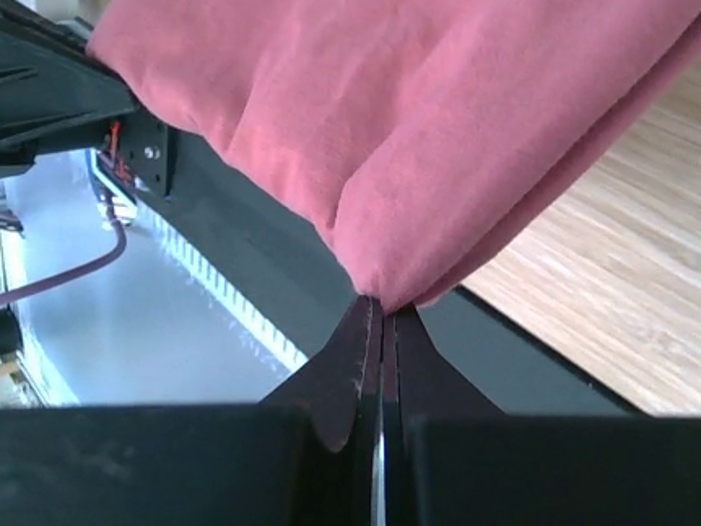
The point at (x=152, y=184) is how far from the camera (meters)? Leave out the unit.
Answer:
0.473
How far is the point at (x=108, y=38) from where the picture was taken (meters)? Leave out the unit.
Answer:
0.248
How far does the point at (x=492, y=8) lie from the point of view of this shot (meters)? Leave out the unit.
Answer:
0.188
